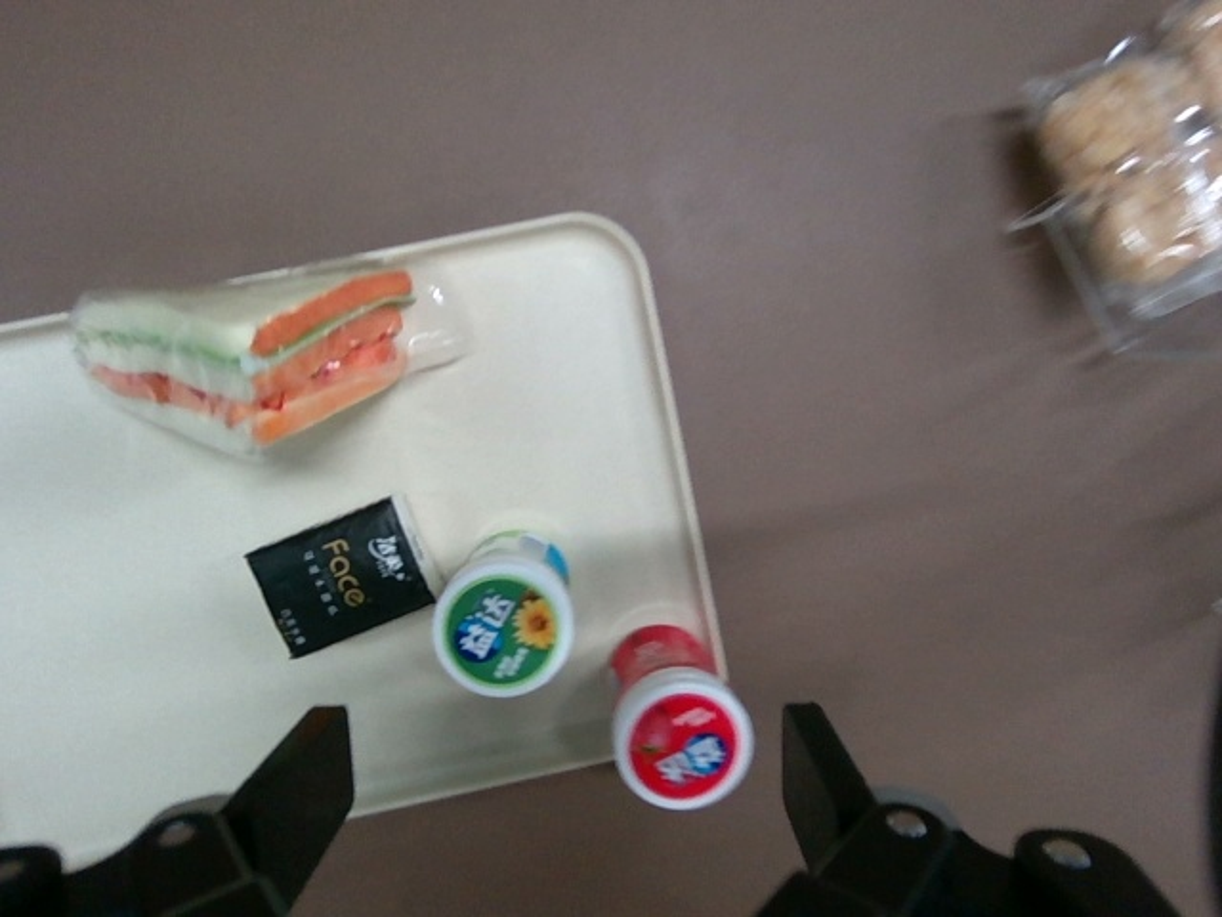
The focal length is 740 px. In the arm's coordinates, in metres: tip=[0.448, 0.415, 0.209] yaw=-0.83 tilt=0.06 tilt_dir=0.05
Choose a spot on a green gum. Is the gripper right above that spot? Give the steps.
Green gum: pixel (505, 633)
Where the gripper would land: (585, 533)
Gap right in the picture ≈ -0.031 m
Gap up in the picture ≈ -0.023 m
Picture right, in the arm's axes = (cos(yaw), sin(yaw)) = (cos(-0.83), sin(-0.83)) = (0.675, -0.738)
Picture up, in the arm's axes = (-sin(yaw), cos(yaw)) = (0.738, 0.675)
Move = gap right × picture right + gap up × picture up = -0.031 × (0.675, -0.738) + (-0.023) × (0.738, 0.675) = (-0.038, 0.007) m
Goal = tip + move = (0.448, 0.415) + (-0.038, 0.007) = (0.410, 0.422) m
Length of the move = √((-0.038)² + 0.007²) = 0.039 m
Lined up (within 0.02 m)? 0.039 ≥ 0.02, so no
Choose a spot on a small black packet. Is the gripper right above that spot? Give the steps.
Small black packet: pixel (338, 574)
Where the gripper would land: (585, 533)
Gap right in the picture ≈ -0.111 m
Gap up in the picture ≈ -0.009 m
Picture right, in the arm's axes = (cos(yaw), sin(yaw)) = (cos(-0.83), sin(-0.83)) = (0.675, -0.738)
Picture up, in the arm's axes = (-sin(yaw), cos(yaw)) = (0.738, 0.675)
Move = gap right × picture right + gap up × picture up = -0.111 × (0.675, -0.738) + (-0.009) × (0.738, 0.675) = (-0.082, 0.076) m
Goal = tip + move = (0.448, 0.415) + (-0.082, 0.076) = (0.366, 0.491) m
Length of the move = √((-0.082)² + 0.076²) = 0.112 m
Lined up (within 0.02 m)? 0.112 ≥ 0.02, so no
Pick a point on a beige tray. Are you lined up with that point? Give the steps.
Beige tray: pixel (115, 631)
Where the gripper would land: (585, 533)
Gap right in the picture ≈ -0.230 m
Gap up in the picture ≈ -0.041 m
Picture right, in the arm's axes = (cos(yaw), sin(yaw)) = (cos(-0.83), sin(-0.83)) = (0.675, -0.738)
Picture up, in the arm's axes = (-sin(yaw), cos(yaw)) = (0.738, 0.675)
Move = gap right × picture right + gap up × picture up = -0.230 × (0.675, -0.738) + (-0.041) × (0.738, 0.675) = (-0.186, 0.142) m
Goal = tip + move = (0.448, 0.415) + (-0.186, 0.142) = (0.262, 0.557) m
Length of the move = √((-0.186)² + 0.142²) = 0.234 m
Lined up (within 0.02 m)? 0.234 ≥ 0.02, so no
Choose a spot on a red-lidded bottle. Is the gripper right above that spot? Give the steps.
Red-lidded bottle: pixel (680, 738)
Where the gripper would land: (585, 533)
Gap right in the picture ≈ 0.037 m
Gap up in the picture ≈ -0.069 m
Picture right, in the arm's axes = (cos(yaw), sin(yaw)) = (cos(-0.83), sin(-0.83)) = (0.675, -0.738)
Picture up, in the arm's axes = (-sin(yaw), cos(yaw)) = (0.738, 0.675)
Move = gap right × picture right + gap up × picture up = 0.037 × (0.675, -0.738) + (-0.069) × (0.738, 0.675) = (-0.026, -0.074) m
Goal = tip + move = (0.448, 0.415) + (-0.026, -0.074) = (0.422, 0.341) m
Length of the move = √((-0.026)² + (-0.074)²) = 0.078 m
Lined up (within 0.02 m)? 0.078 ≥ 0.02, so no
